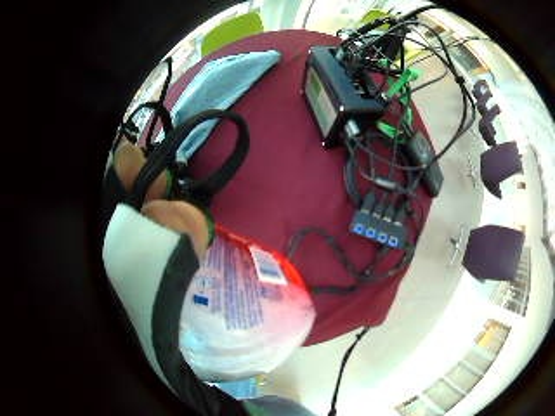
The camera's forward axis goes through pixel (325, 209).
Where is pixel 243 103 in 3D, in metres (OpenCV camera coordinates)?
(-0.148, -0.193, 0.180)

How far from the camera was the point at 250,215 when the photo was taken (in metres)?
0.193

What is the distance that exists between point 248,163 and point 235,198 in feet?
0.186

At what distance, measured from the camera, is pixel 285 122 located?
201 millimetres

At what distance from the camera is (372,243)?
248mm

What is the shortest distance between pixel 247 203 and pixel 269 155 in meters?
0.081

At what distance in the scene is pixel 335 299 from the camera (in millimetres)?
233

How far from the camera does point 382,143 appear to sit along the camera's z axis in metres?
0.239

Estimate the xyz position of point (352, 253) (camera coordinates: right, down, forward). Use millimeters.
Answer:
(48, 78, 239)

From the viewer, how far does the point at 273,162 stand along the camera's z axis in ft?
0.656

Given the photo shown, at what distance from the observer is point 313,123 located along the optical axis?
21.2cm

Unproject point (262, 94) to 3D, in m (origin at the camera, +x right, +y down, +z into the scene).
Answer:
(-0.116, -0.213, 0.187)

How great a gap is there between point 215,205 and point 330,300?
0.257 meters

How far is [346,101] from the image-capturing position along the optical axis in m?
0.118

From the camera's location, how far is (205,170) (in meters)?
0.170

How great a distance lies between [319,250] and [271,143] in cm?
18.9

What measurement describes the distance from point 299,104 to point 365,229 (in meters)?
0.239

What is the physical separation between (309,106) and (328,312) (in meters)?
0.379
